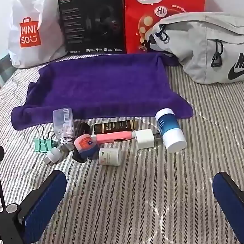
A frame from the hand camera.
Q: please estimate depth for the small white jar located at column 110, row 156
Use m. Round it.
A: Around 0.26 metres.
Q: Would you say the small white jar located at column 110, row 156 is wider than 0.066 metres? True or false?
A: False
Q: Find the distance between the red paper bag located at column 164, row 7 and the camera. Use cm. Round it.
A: I'd say 39 centimetres.
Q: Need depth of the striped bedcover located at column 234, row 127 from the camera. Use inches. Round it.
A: It's about 13 inches away.
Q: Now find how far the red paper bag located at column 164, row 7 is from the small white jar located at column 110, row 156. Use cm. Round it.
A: Somewhere around 40 centimetres.
